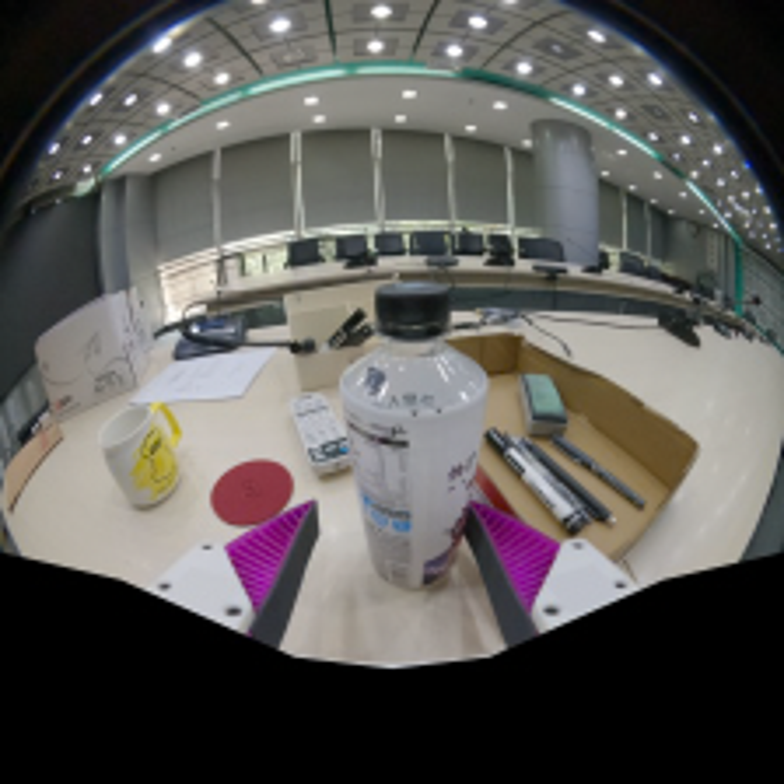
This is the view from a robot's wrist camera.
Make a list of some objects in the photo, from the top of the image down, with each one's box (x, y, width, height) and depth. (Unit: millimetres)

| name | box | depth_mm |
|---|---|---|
| black monitor | [410, 231, 38, 25] | 4356 |
| black monitor | [452, 231, 31, 25] | 4707 |
| black monitor | [374, 231, 32, 25] | 4542 |
| black monitor | [336, 234, 32, 25] | 4394 |
| black monitor | [486, 234, 28, 22] | 4881 |
| black monitor | [287, 238, 35, 28] | 4176 |
| black monitor | [518, 238, 49, 24] | 2903 |
| black monitor | [620, 252, 28, 24] | 2895 |
| beige box | [284, 280, 104, 112] | 495 |
| clear plastic bottle | [340, 284, 146, 304] | 112 |
| cardboard box tray | [448, 332, 248, 228] | 284 |
| white paper sheet | [130, 350, 143, 52] | 509 |
| green whiteboard eraser | [518, 374, 49, 60] | 308 |
| white remote control | [290, 392, 60, 84] | 303 |
| red round coaster | [210, 462, 84, 63] | 269 |

